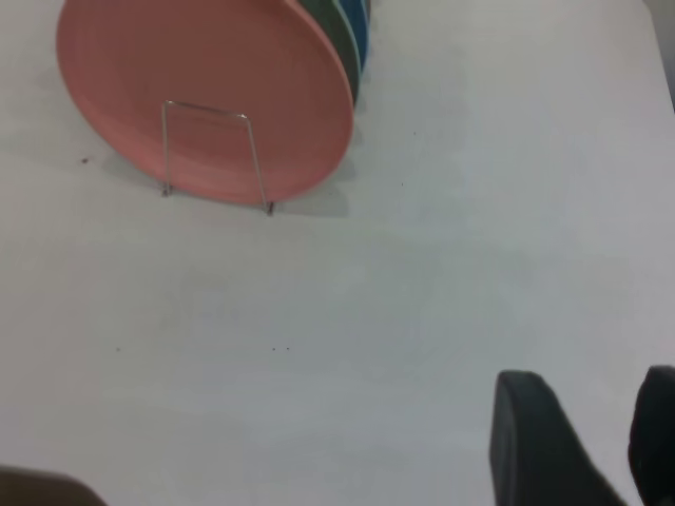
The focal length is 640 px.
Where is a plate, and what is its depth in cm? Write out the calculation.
Location: (233, 63)
Endpoints: (77, 106), (353, 106)
Size in the image = 353 - 77 = 276 px
True size: about 19.9 cm
Distance from the camera = focal length * true size / size in the image = 640 * 19.9 / 276 = 46.1 cm
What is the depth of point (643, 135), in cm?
58.2
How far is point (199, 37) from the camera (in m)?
0.413
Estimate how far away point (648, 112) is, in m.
0.597
